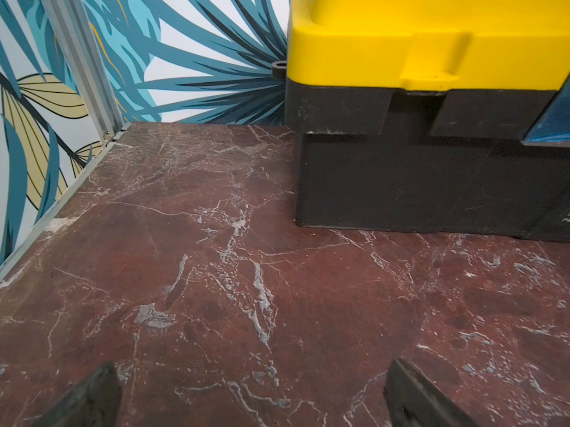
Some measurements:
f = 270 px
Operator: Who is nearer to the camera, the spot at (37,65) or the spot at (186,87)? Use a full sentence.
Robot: Of the two, the spot at (37,65) and the spot at (186,87), the one nearest the camera is the spot at (37,65).
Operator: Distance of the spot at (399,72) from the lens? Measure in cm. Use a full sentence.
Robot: From where the picture was taken, the spot at (399,72) is about 15.8 centimeters away.
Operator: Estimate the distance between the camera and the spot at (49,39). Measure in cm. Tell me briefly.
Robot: The spot at (49,39) sits 31.6 centimeters from the camera.
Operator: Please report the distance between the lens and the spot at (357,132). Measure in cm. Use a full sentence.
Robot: Seen from the camera, the spot at (357,132) lies at a depth of 18.1 centimeters.
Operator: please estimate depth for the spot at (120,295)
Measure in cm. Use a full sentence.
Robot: From the viewpoint of this photo, the spot at (120,295) is 20.2 centimeters away.
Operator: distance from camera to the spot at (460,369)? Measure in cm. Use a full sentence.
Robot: The camera sees the spot at (460,369) at a depth of 19.2 centimeters.
